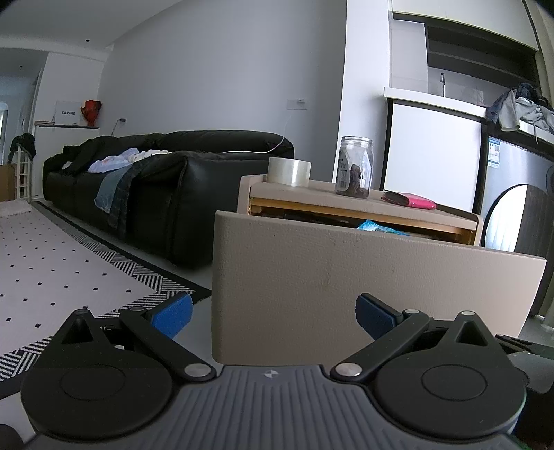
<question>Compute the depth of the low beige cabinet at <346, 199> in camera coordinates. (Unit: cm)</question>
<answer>about 37.8 cm</answer>
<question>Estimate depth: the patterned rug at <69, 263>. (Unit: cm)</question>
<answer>about 91.5 cm</answer>
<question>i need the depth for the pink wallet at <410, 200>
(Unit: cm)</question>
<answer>about 39.8 cm</answer>
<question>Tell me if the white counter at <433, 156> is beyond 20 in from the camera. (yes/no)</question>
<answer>yes</answer>
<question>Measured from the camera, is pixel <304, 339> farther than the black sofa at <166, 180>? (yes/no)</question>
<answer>no</answer>
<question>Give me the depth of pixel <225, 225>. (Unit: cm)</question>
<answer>about 19.4 cm</answer>
